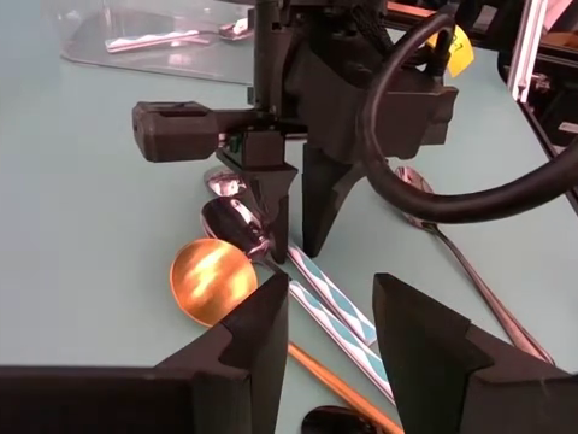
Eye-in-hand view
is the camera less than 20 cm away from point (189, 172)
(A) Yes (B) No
(B) No
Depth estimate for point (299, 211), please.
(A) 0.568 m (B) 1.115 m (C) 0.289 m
(C) 0.289 m
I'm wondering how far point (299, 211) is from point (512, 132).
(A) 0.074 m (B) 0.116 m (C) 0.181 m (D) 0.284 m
(D) 0.284 m
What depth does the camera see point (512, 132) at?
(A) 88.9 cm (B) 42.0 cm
(B) 42.0 cm
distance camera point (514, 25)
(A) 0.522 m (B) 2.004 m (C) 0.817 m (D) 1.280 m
(A) 0.522 m
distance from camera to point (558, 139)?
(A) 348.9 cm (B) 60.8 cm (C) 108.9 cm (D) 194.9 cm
(B) 60.8 cm
